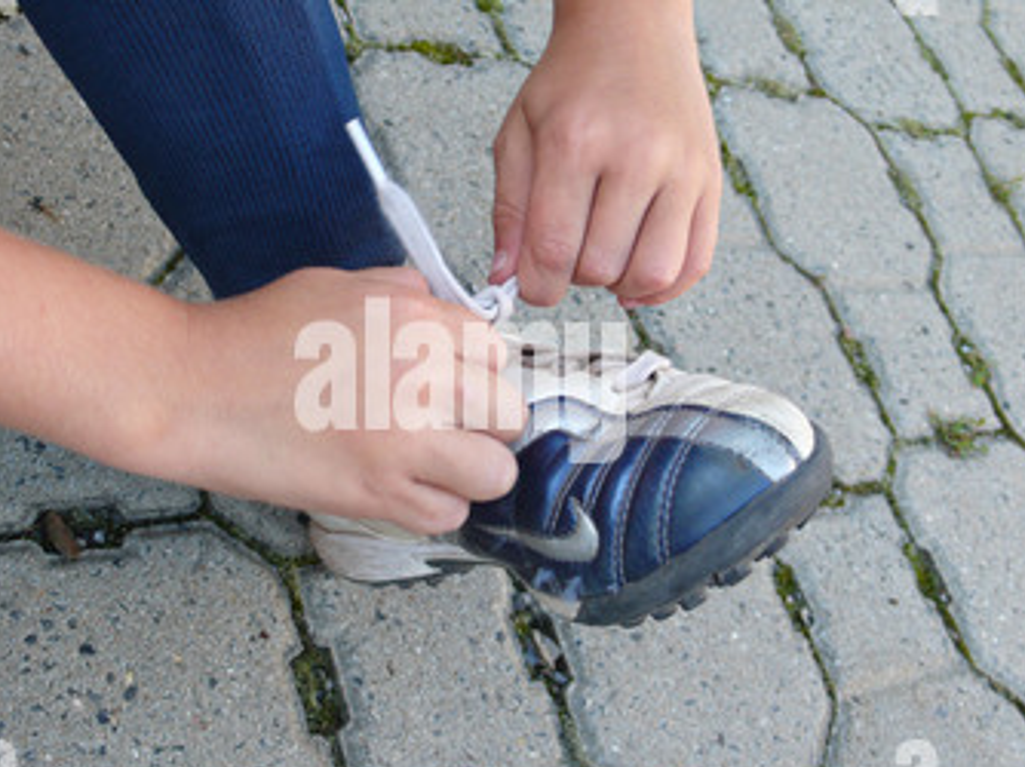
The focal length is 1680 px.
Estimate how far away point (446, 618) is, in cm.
79.6
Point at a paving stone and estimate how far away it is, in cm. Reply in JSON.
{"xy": [102, 661], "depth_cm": 74.1}
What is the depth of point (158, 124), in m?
0.642
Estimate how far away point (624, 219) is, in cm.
62.7
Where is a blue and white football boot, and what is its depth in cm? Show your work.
Pixel: (606, 474)
Edges: (317, 516), (808, 510)
Span in the image = sqrt((808 - 317)**2 + (516 - 510)**2) = 491 px
Physical span ~ 19.8 cm
Distance = focal length * physical span / span in the image = 1680 * 19.8 / 491 = 67.7 cm
